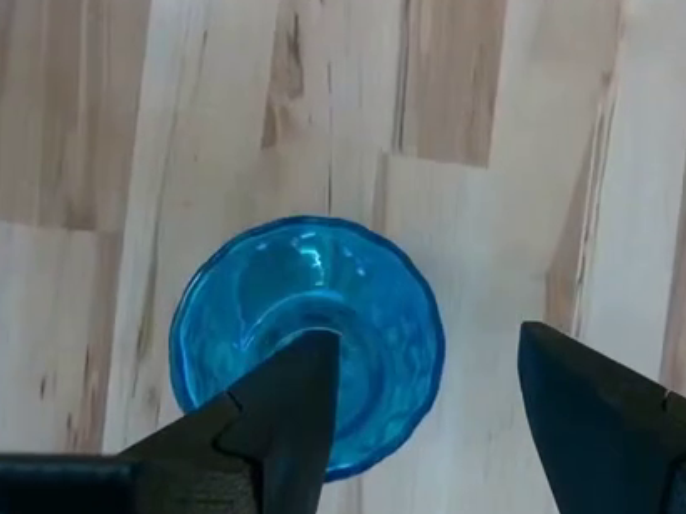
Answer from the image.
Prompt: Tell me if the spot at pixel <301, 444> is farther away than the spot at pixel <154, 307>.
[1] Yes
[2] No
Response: [2] No

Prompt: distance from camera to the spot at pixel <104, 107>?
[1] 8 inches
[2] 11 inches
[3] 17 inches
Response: [1] 8 inches

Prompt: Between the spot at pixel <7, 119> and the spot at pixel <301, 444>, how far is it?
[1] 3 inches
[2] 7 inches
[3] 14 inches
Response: [2] 7 inches

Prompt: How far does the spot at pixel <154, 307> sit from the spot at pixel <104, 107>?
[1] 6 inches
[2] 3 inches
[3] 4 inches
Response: [2] 3 inches

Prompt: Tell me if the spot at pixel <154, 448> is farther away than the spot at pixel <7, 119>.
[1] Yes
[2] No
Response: [2] No

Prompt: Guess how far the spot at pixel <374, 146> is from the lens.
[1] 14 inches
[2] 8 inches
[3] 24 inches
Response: [2] 8 inches

